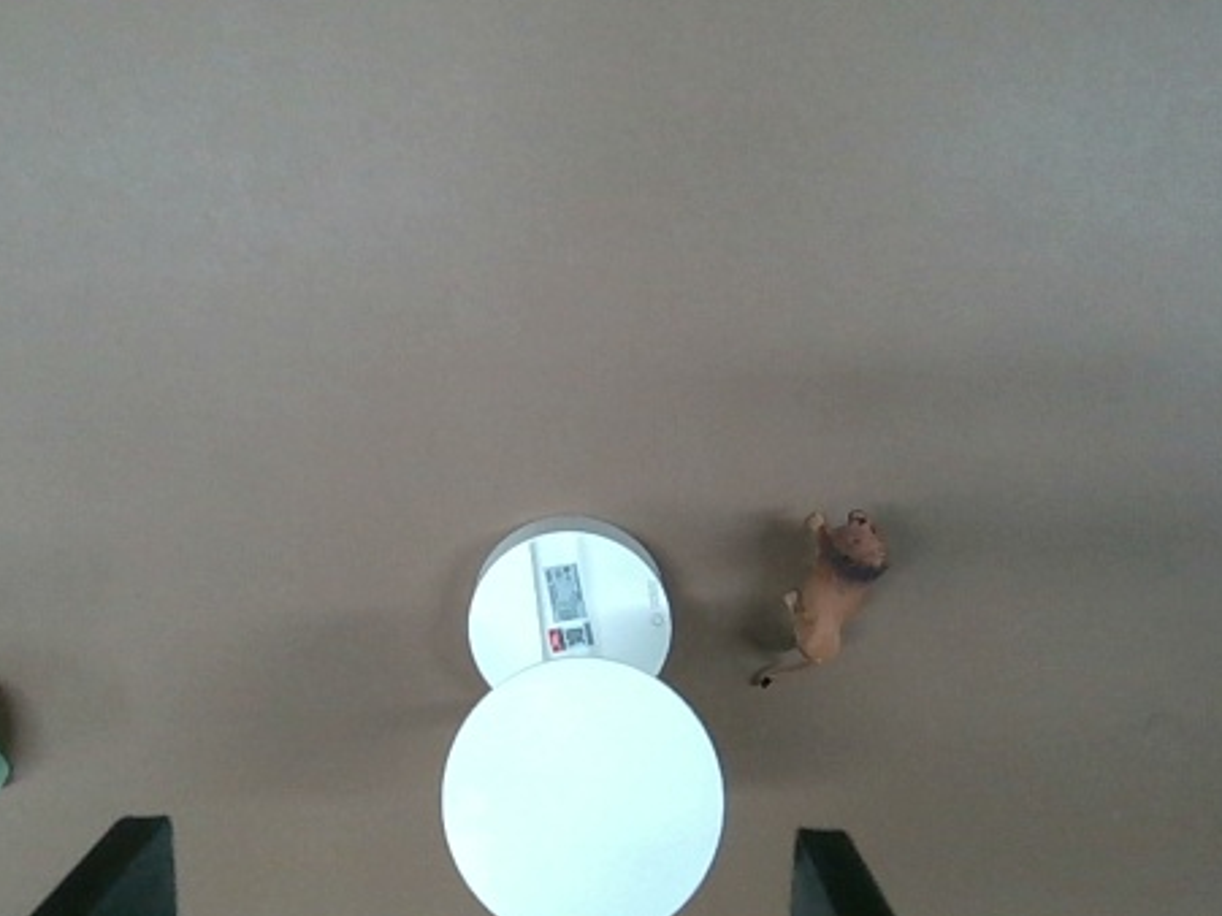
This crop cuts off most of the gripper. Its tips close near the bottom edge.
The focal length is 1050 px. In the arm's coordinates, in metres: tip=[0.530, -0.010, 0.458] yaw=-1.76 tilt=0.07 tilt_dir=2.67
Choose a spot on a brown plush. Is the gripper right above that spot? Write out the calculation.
Brown plush: at (852, 559)
Going straight down, the gripper lands at: (548, 476)
Gap right in the picture ~ 0.164 m
Gap up in the picture ~ -0.040 m
Picture right, in the arm's axes = (cos(yaw), sin(yaw)) = (cos(-1.76), sin(-1.76)) = (-0.188, -0.982)
Picture up, in the arm's axes = (-sin(yaw), cos(yaw)) = (0.982, -0.188)
Move = gap right * picture right + gap up * picture up = 0.164 * (-0.188, -0.982) + (-0.040) * (0.982, -0.188) = (-0.070, -0.154) m
Goal = tip + move = (0.530, -0.010) + (-0.070, -0.154) = (0.460, -0.164) m
Length of the move = sqrt((-0.070)**2 + (-0.154)**2) = 0.169 m
Lined up (within 0.02 m)? 0.169 >= 0.02, so no
